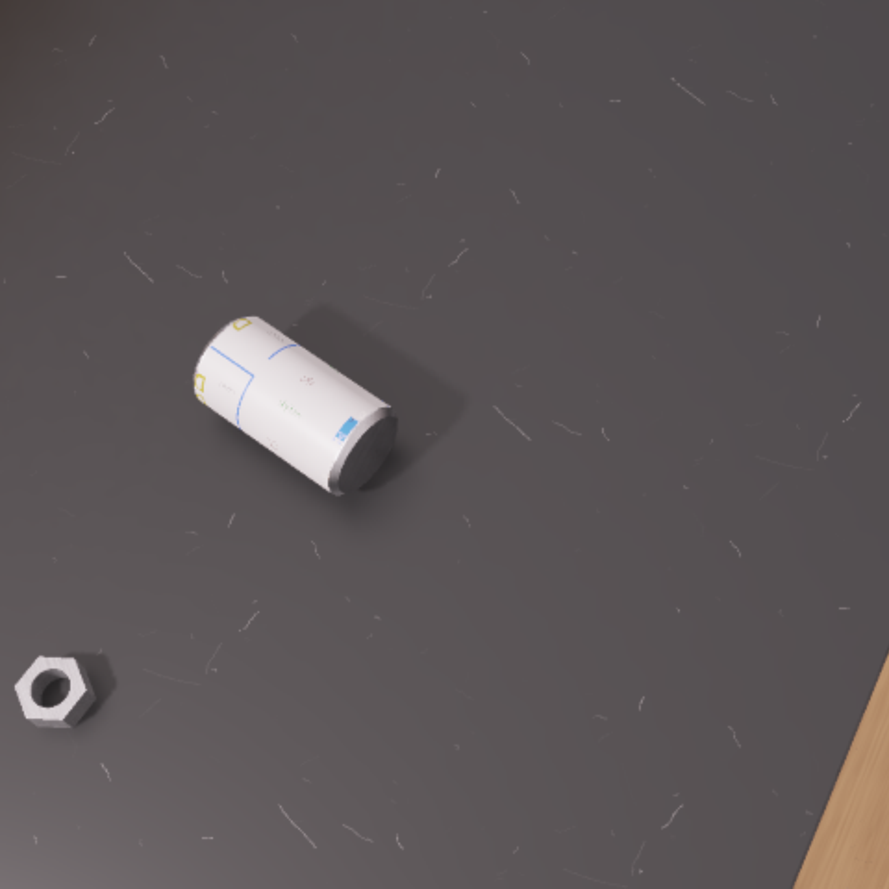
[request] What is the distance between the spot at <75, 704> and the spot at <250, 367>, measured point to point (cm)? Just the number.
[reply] 23.2
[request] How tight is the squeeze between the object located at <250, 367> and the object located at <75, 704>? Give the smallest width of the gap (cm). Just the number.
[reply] 17.5
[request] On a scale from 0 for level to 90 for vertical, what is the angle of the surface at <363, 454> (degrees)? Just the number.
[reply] 90
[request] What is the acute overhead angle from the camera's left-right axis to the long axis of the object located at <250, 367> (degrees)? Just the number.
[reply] 38
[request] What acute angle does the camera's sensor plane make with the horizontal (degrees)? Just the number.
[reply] 25
